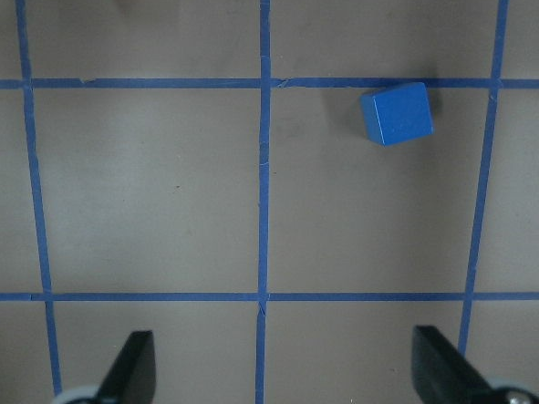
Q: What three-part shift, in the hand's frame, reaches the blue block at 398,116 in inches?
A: 5.0 inches right / 3.7 inches up / 9.7 inches forward
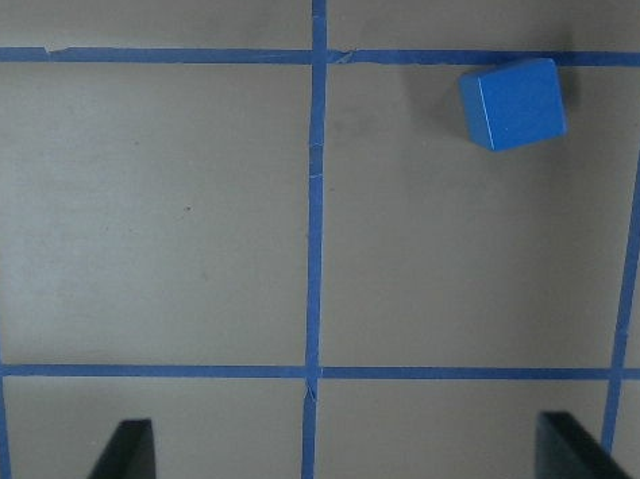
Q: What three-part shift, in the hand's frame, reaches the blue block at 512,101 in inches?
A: 4.9 inches right / 3.7 inches up / 9.7 inches forward
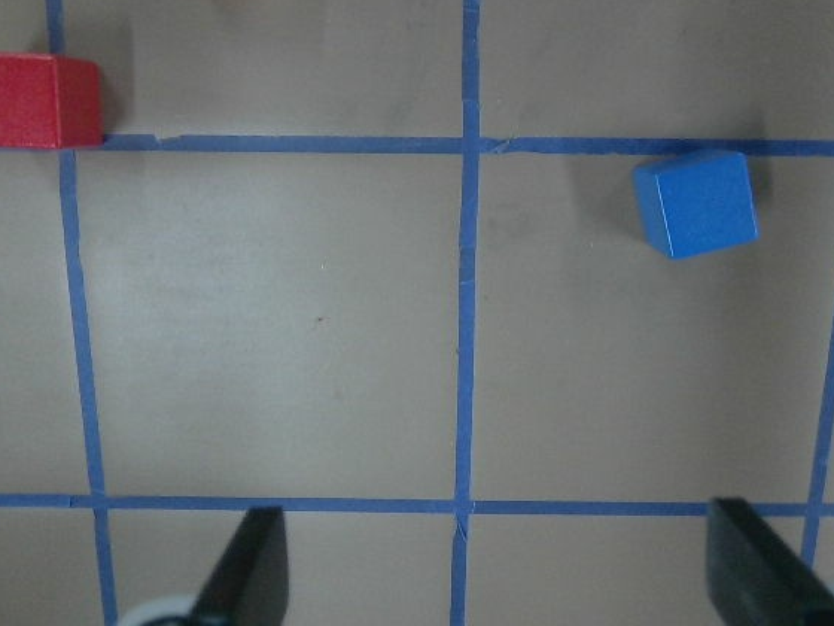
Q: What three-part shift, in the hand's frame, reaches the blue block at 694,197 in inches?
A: 4.9 inches right / 2.8 inches up / 8.8 inches forward
